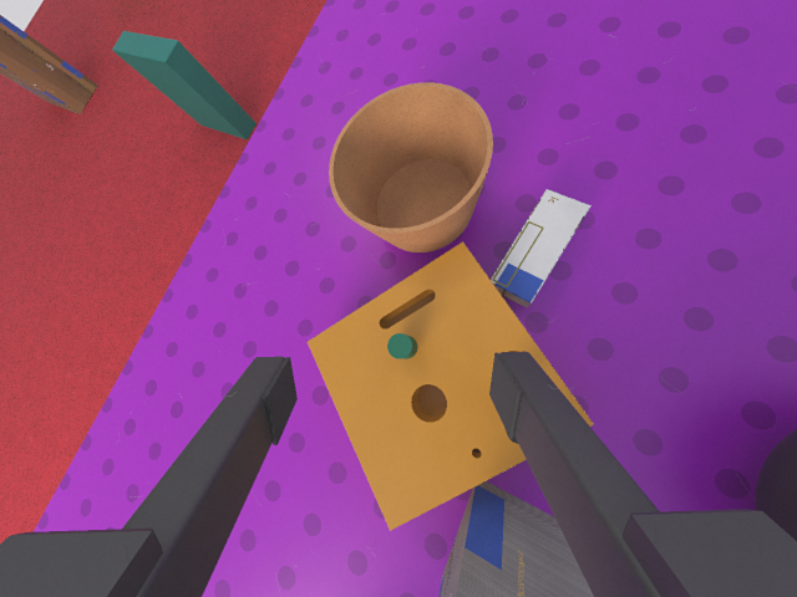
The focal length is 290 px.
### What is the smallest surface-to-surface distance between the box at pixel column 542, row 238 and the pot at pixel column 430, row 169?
3.6 cm.

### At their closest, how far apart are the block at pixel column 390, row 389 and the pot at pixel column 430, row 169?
1.1 cm.

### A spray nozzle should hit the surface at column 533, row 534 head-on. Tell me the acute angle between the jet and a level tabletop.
19°.

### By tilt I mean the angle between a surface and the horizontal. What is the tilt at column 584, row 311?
0°.

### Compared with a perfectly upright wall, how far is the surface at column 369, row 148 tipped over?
10°.

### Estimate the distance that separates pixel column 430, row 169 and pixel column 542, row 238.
11.0 cm.

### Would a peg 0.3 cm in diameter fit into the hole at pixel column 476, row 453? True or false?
True.

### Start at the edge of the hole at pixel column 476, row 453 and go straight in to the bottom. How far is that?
1.1 cm.

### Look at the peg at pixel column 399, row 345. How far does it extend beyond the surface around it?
1.8 cm.

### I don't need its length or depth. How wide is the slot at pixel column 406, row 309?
0.9 cm.

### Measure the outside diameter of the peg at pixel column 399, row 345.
1.6 cm.

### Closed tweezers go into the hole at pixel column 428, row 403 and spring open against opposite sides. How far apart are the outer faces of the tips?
2.3 cm.

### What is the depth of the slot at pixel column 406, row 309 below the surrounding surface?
1.5 cm.

